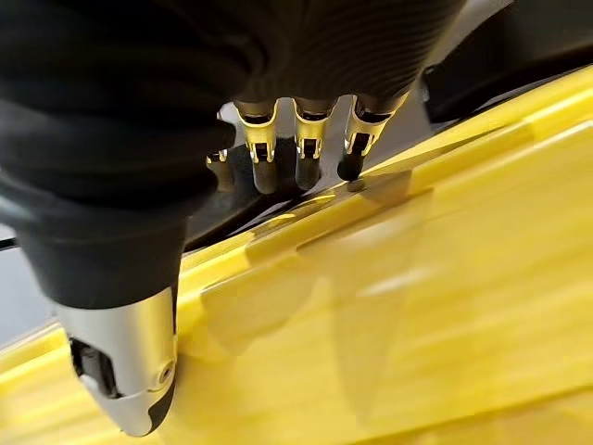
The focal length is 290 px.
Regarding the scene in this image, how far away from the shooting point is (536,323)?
0.081 meters

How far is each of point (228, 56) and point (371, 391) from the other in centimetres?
9.8

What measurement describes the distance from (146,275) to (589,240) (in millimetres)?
112

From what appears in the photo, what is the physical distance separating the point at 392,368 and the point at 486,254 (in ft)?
0.144

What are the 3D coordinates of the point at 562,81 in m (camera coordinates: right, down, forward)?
(0.112, -0.062, 0.115)

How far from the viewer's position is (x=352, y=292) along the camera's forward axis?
9.3cm

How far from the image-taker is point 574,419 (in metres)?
0.079

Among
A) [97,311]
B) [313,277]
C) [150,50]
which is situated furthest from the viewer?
[313,277]

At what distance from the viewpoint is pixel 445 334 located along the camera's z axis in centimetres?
8.7

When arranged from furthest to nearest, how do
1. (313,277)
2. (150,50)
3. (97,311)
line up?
(313,277)
(97,311)
(150,50)

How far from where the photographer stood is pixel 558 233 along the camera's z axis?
78 mm

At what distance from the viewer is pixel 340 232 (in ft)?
0.303

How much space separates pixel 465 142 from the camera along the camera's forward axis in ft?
0.287

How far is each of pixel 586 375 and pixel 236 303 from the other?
103mm

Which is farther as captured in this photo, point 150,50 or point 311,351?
point 311,351

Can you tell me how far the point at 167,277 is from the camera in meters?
0.072

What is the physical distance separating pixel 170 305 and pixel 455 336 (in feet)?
0.269

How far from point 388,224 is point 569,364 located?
0.061 metres

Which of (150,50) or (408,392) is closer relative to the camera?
(150,50)

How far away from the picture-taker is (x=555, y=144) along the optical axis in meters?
0.077

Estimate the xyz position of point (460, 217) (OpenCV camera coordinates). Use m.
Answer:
(0.051, -0.006, 0.084)

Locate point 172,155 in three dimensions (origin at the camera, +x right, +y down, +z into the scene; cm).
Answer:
(-1.9, -1.4, 5.2)
